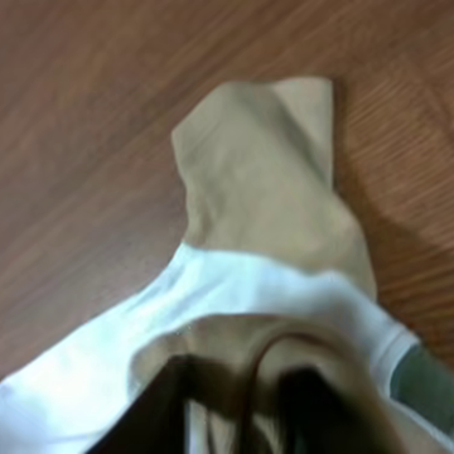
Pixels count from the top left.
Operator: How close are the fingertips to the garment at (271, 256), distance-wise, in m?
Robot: 0.058 meters
